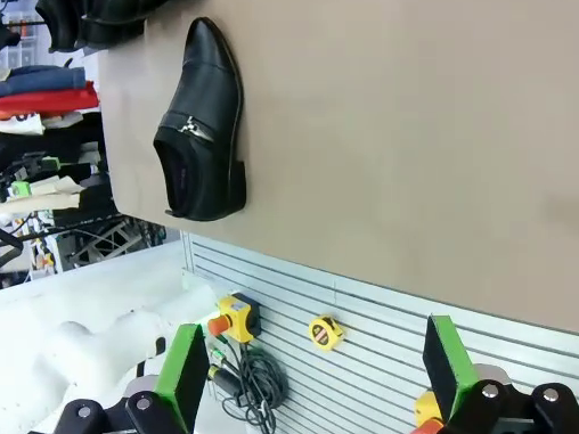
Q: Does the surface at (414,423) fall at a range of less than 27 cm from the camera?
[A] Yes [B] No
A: [B] No
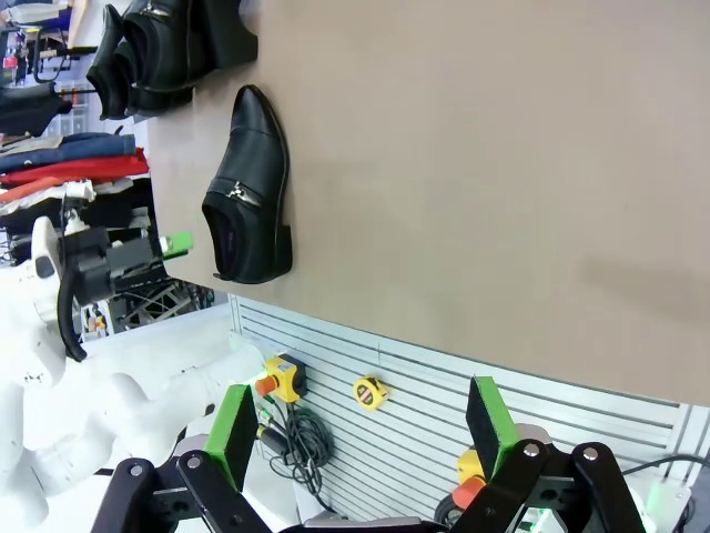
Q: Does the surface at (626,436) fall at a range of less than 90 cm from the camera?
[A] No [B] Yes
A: [B] Yes
